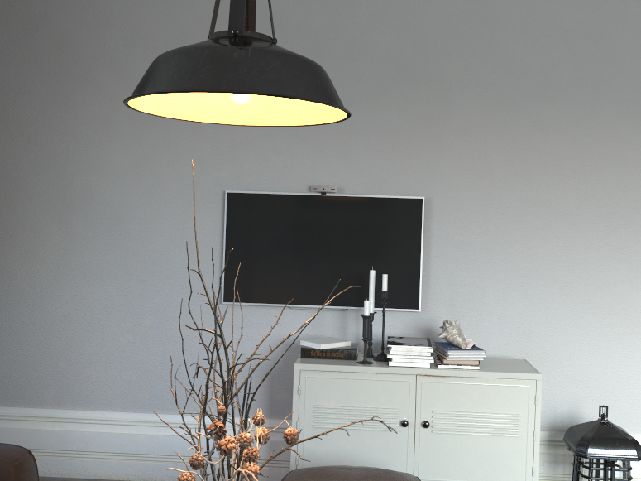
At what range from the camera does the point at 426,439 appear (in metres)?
3.41

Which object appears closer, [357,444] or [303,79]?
[303,79]

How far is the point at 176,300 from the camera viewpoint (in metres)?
4.02

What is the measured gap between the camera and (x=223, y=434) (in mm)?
1559

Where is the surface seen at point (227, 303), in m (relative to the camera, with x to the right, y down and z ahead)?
(-0.49, 0.34, 3.96)

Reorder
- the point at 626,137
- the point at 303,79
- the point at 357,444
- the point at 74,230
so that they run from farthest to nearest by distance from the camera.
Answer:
the point at 74,230
the point at 626,137
the point at 357,444
the point at 303,79

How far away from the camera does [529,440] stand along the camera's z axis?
3368mm

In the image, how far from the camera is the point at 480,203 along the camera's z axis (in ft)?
12.7

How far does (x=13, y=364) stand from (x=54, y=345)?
0.25 meters

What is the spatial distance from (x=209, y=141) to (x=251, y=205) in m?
0.42

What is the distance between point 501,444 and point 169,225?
2.05 meters

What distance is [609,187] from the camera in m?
3.82

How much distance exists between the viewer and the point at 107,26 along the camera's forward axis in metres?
4.02

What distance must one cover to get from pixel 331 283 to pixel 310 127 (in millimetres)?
842

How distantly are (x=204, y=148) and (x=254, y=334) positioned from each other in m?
1.04

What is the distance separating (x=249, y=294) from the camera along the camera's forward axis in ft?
12.9

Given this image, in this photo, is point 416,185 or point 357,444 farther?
point 416,185

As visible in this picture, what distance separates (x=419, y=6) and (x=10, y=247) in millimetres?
2585

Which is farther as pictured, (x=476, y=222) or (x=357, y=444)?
(x=476, y=222)

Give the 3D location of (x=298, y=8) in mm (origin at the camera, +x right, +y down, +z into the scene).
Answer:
(-116, -1249, 3930)

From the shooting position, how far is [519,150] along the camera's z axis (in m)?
3.85

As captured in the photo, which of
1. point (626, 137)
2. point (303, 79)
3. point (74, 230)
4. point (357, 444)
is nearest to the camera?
point (303, 79)

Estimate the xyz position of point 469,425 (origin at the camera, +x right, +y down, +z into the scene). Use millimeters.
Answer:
(689, 855, 3389)
